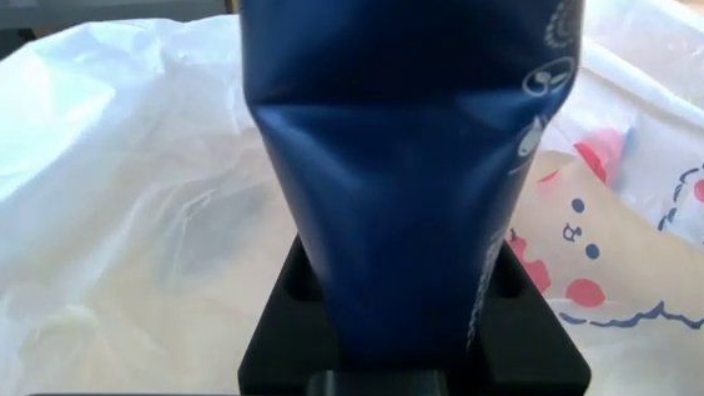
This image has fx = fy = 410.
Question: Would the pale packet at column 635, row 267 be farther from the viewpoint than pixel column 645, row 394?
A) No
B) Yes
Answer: B

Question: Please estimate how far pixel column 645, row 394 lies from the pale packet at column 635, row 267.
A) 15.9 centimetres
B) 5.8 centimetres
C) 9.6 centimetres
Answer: B

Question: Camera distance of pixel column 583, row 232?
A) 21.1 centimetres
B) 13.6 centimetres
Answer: A

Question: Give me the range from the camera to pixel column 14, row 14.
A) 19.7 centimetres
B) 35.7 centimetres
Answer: B

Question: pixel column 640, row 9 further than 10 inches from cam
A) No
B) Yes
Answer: A

